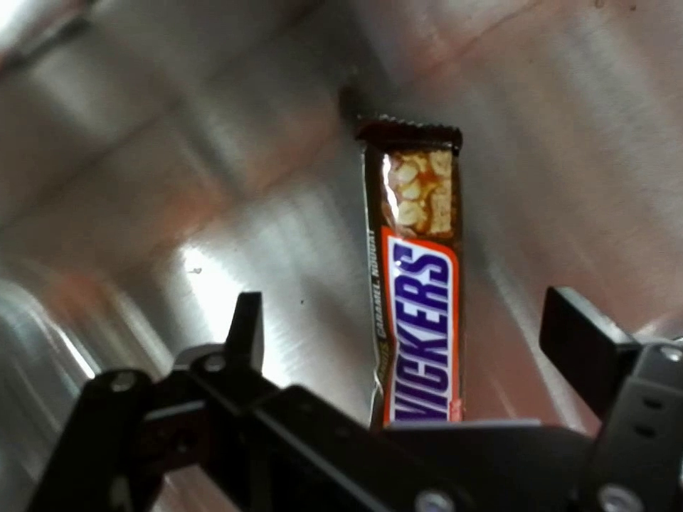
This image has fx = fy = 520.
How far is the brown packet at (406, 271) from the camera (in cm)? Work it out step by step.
Real span: about 2.9 cm
Edge pixels: (370, 273), (460, 269)
Span in pixels = sqrt((460 - 370)^2 + (273 - 269)^2) = 90 px
Distance = focal length * real span / span in pixels = 520 * 2.9 / 90 = 16.8 cm
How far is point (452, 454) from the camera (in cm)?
8.7
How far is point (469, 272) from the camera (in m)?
0.190
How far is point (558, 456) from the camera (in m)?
0.086
